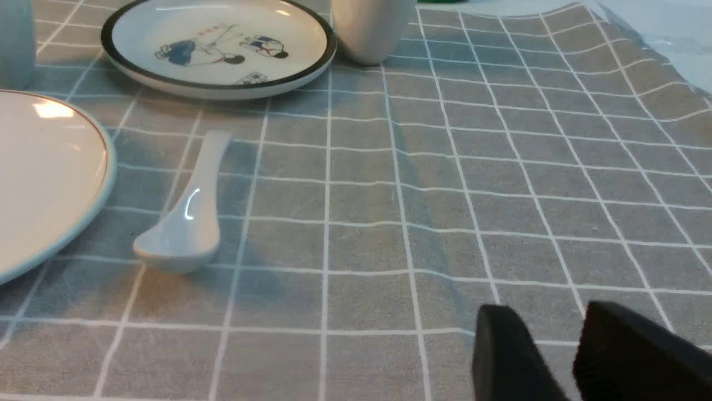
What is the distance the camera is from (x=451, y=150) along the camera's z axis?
15.28 inches

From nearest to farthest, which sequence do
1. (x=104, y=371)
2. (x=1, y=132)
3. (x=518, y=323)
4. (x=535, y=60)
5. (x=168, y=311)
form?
(x=518, y=323) < (x=104, y=371) < (x=168, y=311) < (x=1, y=132) < (x=535, y=60)

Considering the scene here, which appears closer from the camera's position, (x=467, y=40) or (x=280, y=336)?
(x=280, y=336)

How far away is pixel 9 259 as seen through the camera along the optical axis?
245mm

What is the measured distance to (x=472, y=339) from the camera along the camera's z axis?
0.262 meters

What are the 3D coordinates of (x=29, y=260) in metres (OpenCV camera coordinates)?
(-0.161, 0.024, 0.243)

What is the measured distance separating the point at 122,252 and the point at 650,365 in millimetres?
262

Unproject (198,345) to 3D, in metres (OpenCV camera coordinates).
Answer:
(-0.080, 0.064, 0.241)

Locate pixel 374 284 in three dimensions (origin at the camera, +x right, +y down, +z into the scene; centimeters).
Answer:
(0.4, 4.2, 28.1)

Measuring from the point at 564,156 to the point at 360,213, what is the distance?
184 mm

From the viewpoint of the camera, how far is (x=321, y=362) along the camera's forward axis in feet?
0.796

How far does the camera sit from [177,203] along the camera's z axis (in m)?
0.309

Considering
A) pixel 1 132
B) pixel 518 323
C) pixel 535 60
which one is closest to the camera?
pixel 518 323

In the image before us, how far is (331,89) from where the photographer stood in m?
0.430

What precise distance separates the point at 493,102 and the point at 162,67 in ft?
0.924

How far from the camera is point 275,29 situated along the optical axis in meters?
0.479

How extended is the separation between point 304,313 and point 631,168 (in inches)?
11.48

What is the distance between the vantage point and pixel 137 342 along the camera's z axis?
0.783 ft

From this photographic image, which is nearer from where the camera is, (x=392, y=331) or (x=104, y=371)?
(x=104, y=371)

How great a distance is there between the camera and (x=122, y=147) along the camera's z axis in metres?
0.340

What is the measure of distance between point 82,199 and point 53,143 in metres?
0.064

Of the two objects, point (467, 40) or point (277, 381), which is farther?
point (467, 40)

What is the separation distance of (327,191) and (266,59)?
170 mm
